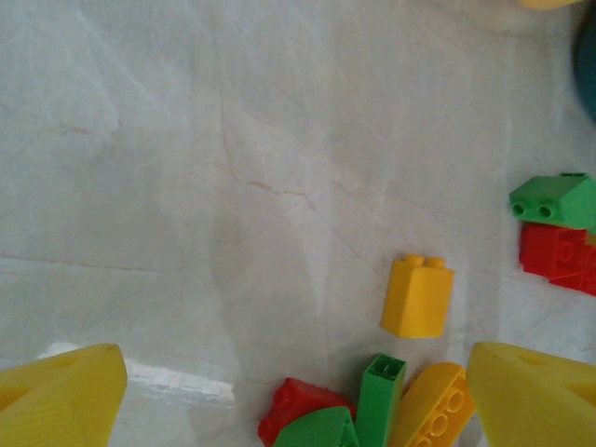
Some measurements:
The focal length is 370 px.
Between the red brick near <298, 410> and the yellow brick near <417, 296>, which would max() with key set to pixel x return, the yellow brick near <417, 296> or the red brick near <298, 410>?
A: the red brick
B: the yellow brick
-> B
Interpolating halfway from the red brick near <298, 410> toward the yellow brick near <417, 296>, is the new point to the left or right of where you started?
A: left
B: right
-> B
